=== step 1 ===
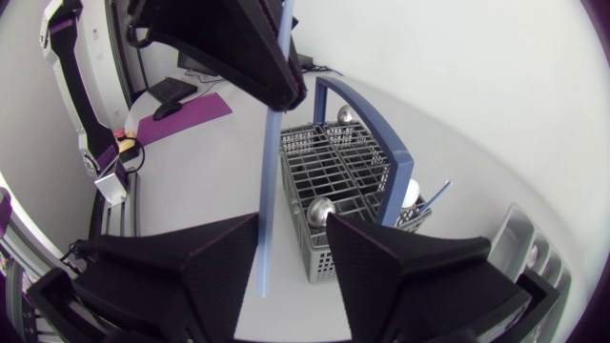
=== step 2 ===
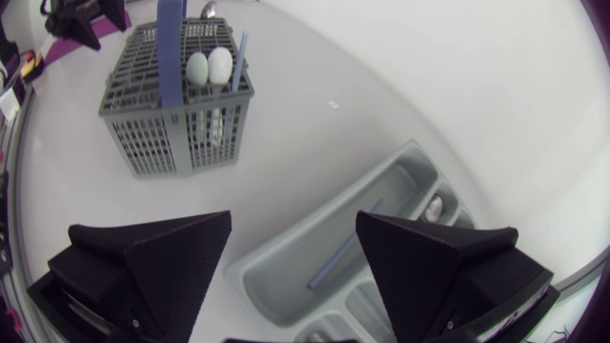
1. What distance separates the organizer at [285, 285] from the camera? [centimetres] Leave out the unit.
21
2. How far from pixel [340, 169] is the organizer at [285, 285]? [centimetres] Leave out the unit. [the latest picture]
19
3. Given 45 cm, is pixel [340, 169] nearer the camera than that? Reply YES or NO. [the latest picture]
YES
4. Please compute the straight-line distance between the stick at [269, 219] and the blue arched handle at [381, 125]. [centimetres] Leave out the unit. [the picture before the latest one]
12
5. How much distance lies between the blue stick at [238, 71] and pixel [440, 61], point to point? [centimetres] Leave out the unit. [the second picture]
53
